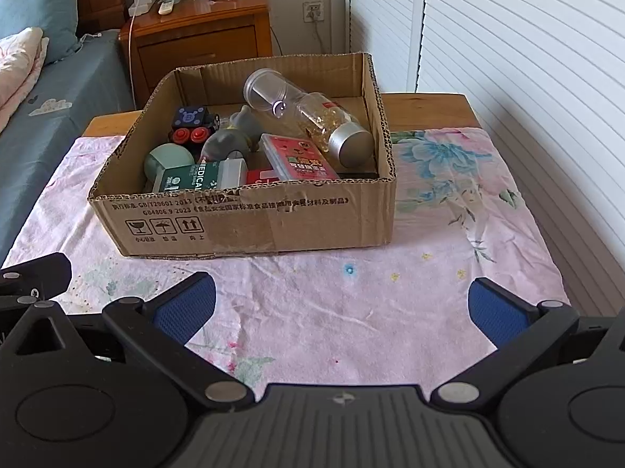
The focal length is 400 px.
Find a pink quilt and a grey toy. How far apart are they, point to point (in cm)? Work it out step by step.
Pink quilt: at (381, 314), depth ≈ 29.0 cm
Grey toy: at (238, 133), depth ≈ 36.6 cm
Gap across the image ≈ 19.8 cm
Depth gap = 36.6 − 29.0 = 7.6 cm
Distance = √(gap across the image² + depth gap²) = √(19.8² + 7.6²) = 21.2 cm
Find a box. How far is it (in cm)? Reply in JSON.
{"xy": [328, 215], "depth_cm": 30.3}
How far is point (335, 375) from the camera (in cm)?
25.5
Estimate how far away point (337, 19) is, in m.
1.538
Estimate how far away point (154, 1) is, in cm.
116.7
